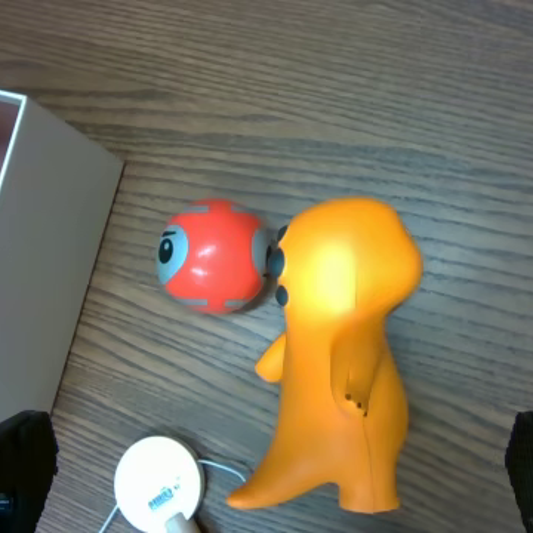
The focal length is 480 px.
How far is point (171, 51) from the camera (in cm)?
30.4
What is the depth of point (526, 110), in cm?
26.2
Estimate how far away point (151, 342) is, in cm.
28.2
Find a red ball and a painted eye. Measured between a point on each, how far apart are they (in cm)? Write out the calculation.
Red ball: pixel (213, 242), depth ≈ 22.6 cm
Painted eye: pixel (175, 243), depth ≈ 22.8 cm
Difference in the image plane ≈ 1.8 cm
Depth difference = 22.8 - 22.6 = 0.2 cm
Distance = √(difference in the image plane² + depth difference²) = √(1.8² + 0.2²) = 1.8 cm
